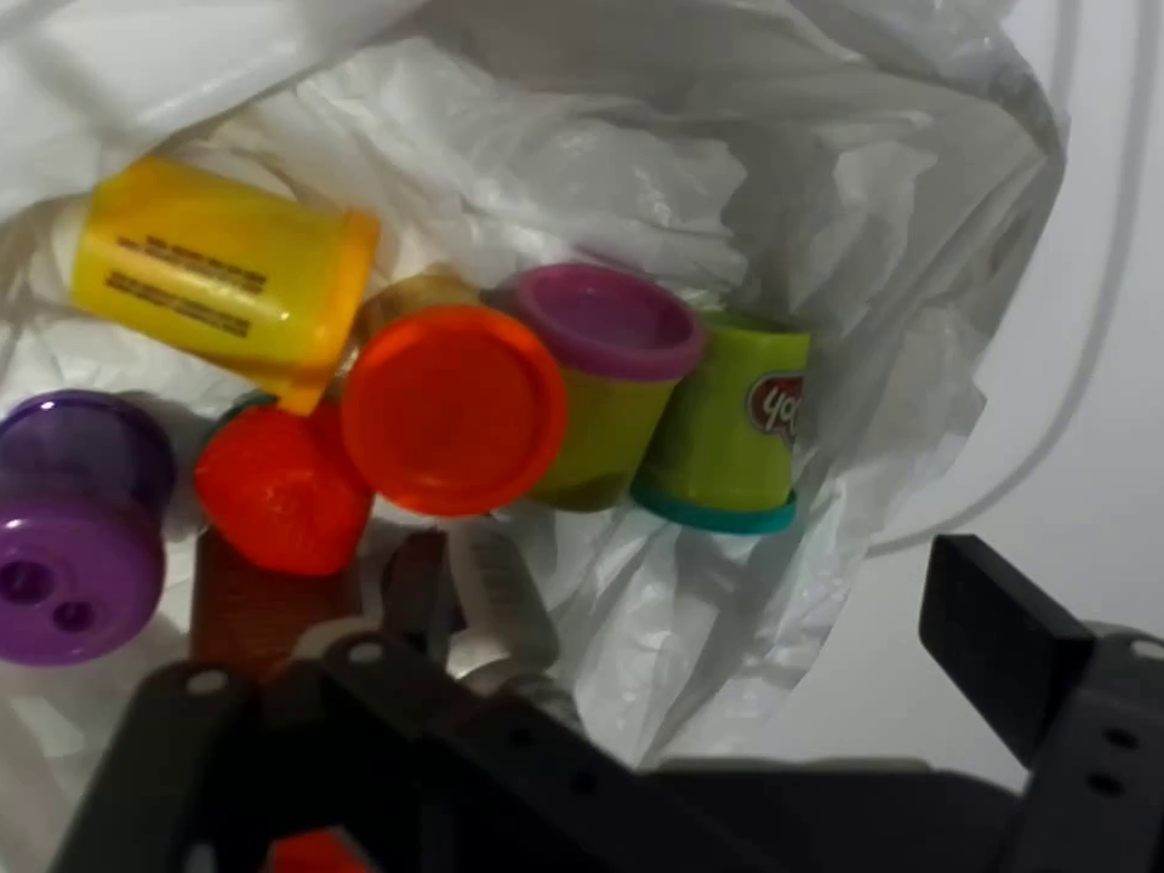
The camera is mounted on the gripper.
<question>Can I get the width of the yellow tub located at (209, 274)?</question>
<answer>3.8 cm</answer>
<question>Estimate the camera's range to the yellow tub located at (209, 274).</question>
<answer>18.1 cm</answer>
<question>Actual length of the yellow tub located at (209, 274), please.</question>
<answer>5.6 cm</answer>
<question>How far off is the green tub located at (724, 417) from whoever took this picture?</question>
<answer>23.4 cm</answer>
